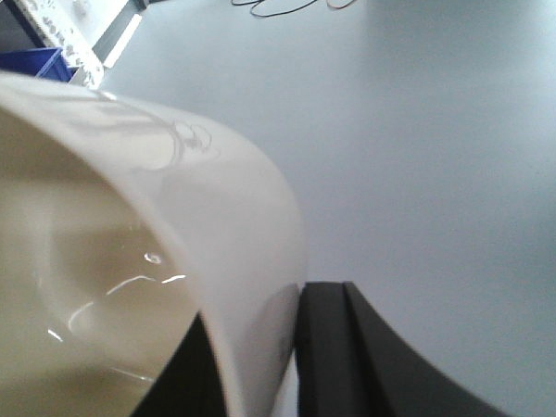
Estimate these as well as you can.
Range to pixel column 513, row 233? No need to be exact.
Roughly 4 feet from the viewpoint.

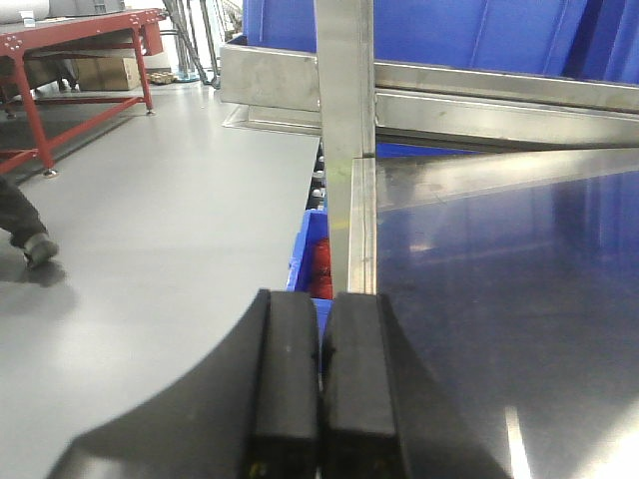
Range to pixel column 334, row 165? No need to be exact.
Roughly 2 feet from the viewpoint.

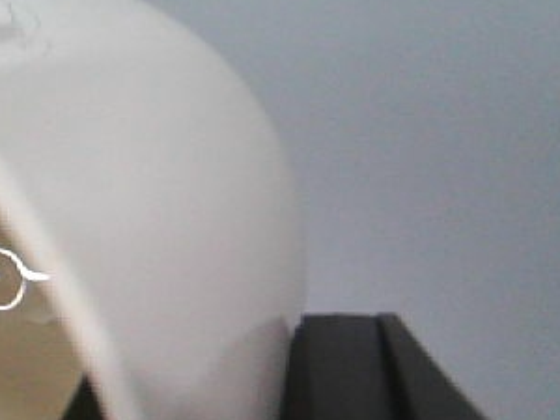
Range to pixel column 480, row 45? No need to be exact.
Roughly 5 feet from the viewpoint.

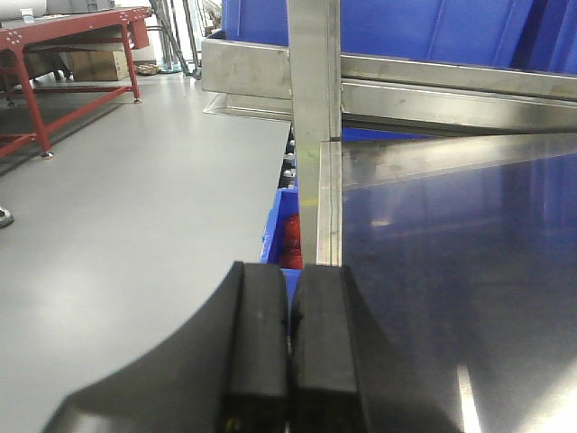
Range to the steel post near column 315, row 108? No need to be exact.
Roughly 2 feet from the viewpoint.

